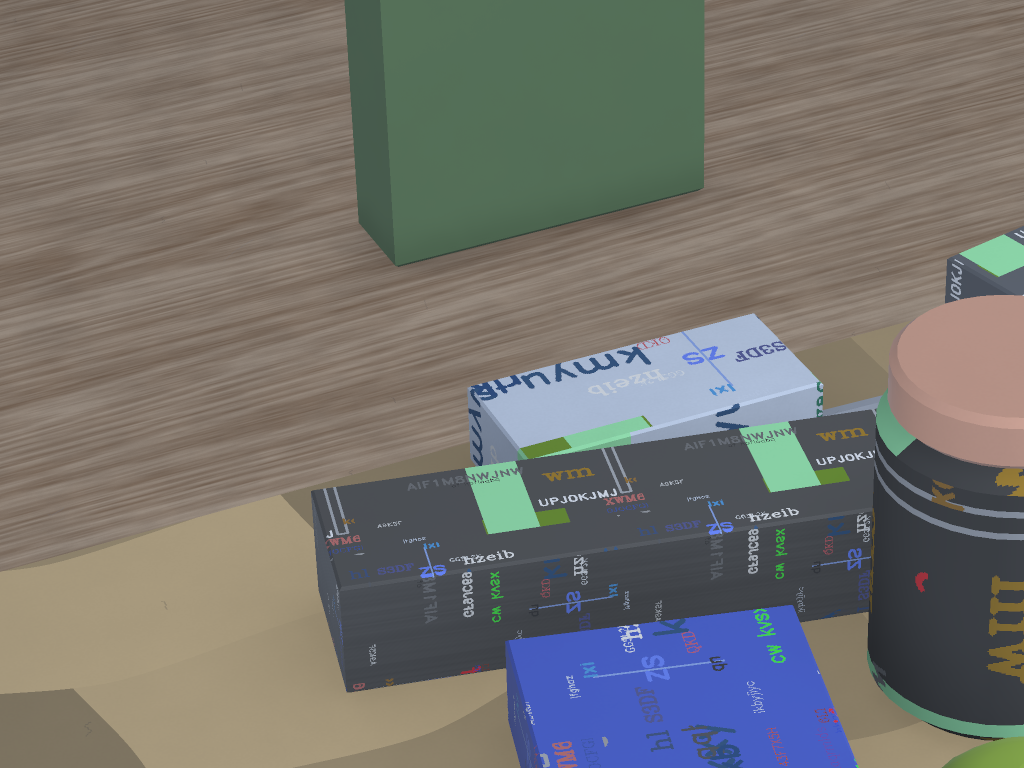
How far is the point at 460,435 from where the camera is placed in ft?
7.154

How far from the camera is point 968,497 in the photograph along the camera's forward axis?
30.96 inches

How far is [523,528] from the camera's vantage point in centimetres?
85.8

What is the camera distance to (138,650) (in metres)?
0.876

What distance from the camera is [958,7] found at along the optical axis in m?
2.711

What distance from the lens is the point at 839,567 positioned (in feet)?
2.851

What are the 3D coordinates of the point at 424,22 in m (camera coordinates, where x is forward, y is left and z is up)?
(2.274, 0.062, 0.258)

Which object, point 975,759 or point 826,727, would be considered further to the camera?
point 826,727

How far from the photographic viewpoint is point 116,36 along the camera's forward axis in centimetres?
271.2

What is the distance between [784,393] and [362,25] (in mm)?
1409

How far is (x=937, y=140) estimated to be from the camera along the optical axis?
2514 mm

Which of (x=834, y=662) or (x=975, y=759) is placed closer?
(x=975, y=759)

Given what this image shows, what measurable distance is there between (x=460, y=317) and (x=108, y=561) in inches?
55.30

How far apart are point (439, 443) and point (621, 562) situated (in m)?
1.323

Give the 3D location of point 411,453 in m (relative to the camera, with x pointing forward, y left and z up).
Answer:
(2.164, 0.068, -0.047)

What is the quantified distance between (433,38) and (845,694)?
1.478m
